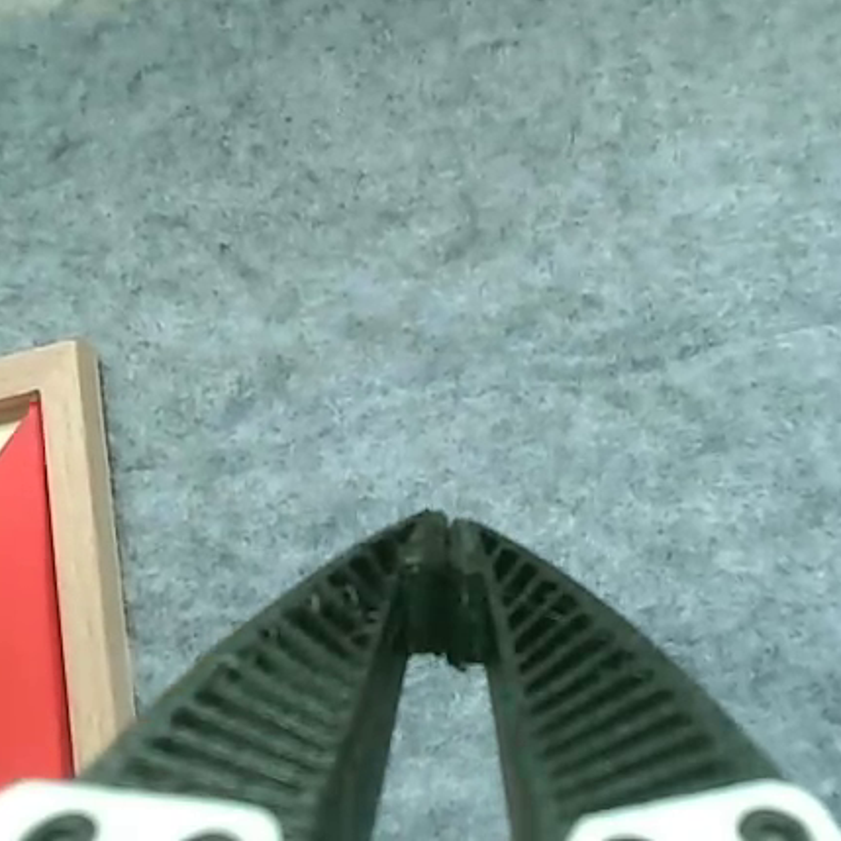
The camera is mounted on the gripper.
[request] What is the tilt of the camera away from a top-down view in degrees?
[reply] 17
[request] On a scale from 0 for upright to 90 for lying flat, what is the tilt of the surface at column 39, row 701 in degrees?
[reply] 88
